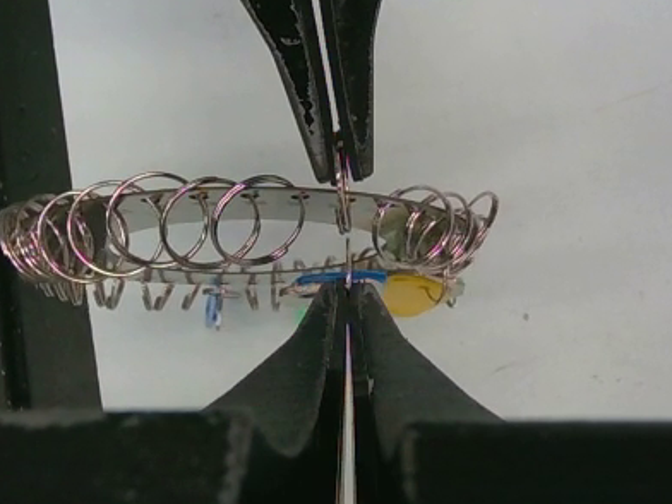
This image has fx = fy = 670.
The surface at (151,424) is at a depth of 36 millimetres.
Measured from the camera, the farther of the surface at (216,374) and the surface at (508,252) is the surface at (508,252).
The camera depth at the surface at (503,345) is 403 millimetres.
Comparing how far the surface at (24,156) and the surface at (448,81) are from the camera, the farther is the surface at (448,81).
A string stretched from the surface at (508,252) to the surface at (216,374) would measure 191 millimetres.
